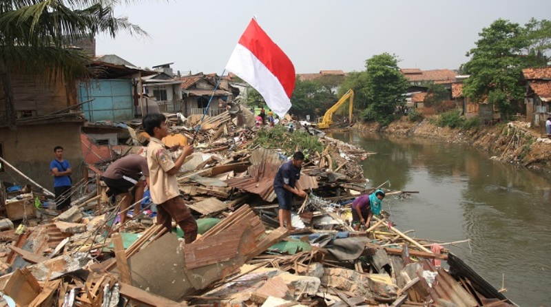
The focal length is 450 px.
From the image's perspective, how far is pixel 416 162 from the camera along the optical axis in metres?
26.4

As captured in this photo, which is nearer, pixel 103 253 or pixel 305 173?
pixel 103 253

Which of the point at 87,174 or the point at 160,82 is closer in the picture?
the point at 87,174

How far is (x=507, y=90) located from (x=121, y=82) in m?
23.2

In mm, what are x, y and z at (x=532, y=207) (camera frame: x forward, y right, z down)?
(15773, 8955, 1887)

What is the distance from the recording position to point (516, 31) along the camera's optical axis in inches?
1115

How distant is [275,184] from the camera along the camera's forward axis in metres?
7.36

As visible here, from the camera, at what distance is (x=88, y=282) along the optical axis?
437cm

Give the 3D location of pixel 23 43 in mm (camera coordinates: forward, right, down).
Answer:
(9094, -5066, -2225)

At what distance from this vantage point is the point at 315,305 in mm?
4625

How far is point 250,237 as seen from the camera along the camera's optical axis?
504cm

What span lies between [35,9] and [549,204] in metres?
16.7

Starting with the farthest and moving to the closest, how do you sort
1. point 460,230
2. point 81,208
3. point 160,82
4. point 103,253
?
point 160,82, point 460,230, point 81,208, point 103,253

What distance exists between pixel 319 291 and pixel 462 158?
24.0 m

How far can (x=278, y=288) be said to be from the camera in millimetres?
4621

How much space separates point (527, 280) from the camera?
10000 millimetres

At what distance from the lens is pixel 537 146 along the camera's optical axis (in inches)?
896

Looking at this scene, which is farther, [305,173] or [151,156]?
[305,173]

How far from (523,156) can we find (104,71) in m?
20.4

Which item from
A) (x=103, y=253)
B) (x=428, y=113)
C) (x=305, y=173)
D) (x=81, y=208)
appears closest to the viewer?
(x=103, y=253)

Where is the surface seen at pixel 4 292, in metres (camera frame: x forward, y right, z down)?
(4.05, -2.43, 1.24)

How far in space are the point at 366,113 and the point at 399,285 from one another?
4119 cm

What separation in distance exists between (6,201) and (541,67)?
98.3 ft
